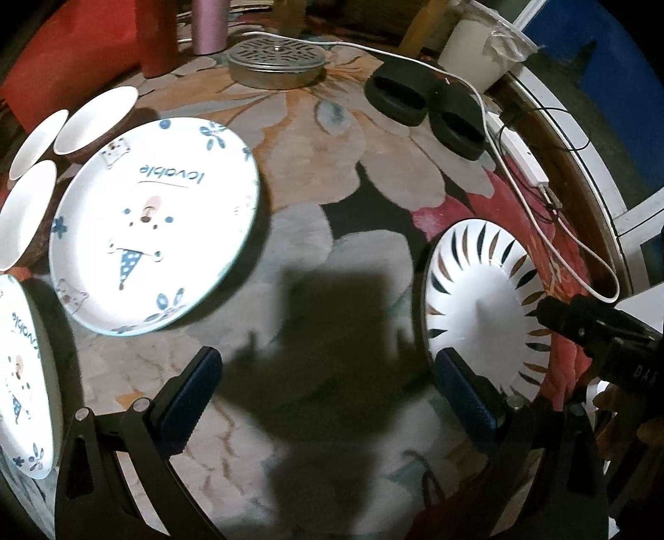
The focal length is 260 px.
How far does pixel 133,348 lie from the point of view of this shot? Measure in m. Approximately 0.139 m
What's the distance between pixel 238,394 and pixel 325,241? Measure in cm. Approximately 13.3 cm
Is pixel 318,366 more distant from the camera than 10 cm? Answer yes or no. Yes
